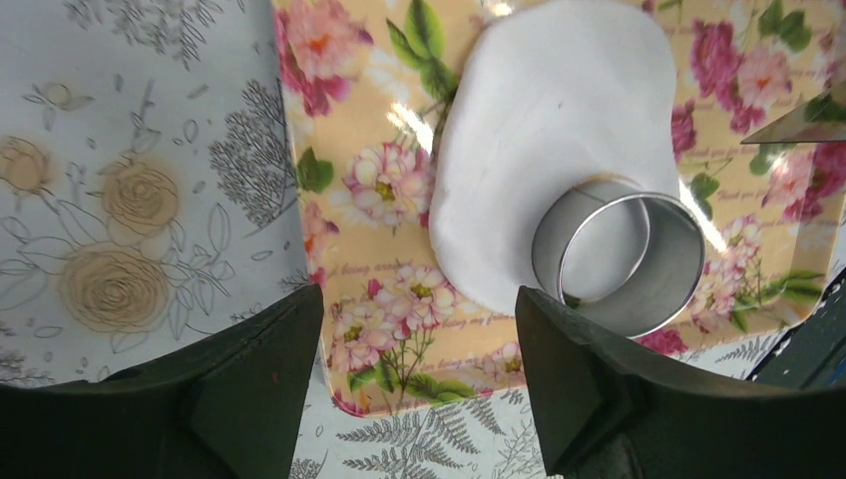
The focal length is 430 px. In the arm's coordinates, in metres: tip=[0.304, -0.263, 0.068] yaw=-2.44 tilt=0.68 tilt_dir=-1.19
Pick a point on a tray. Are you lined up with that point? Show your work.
Tray: pixel (421, 349)
Going straight down, the gripper lands at: (392, 259)
Offset right in the picture ≈ 0.014 m
Offset up in the picture ≈ -0.048 m
Picture right, in the arm's axes = (cos(yaw), sin(yaw)) = (cos(-2.44), sin(-2.44)) = (-0.764, -0.645)
Picture up, in the arm's axes = (-sin(yaw), cos(yaw)) = (0.645, -0.764)
Move = offset right · picture right + offset up · picture up = 0.014 · (-0.764, -0.645) + (-0.048) · (0.645, -0.764) = (-0.042, 0.028) m
New position = tip + move = (0.304, -0.263) + (-0.042, 0.028) = (0.262, -0.235) m
Distance to move = √((-0.042)² + 0.028²) = 0.050 m
Lined up (within 0.02 m)? 0.050 ≥ 0.02, so no
